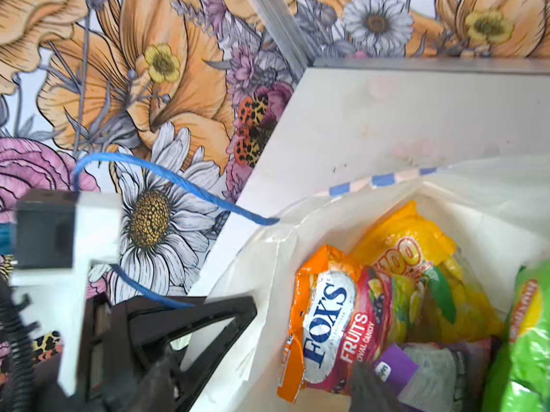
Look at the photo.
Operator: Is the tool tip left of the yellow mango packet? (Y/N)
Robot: Y
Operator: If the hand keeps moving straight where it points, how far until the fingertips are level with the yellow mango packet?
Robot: 221 millimetres
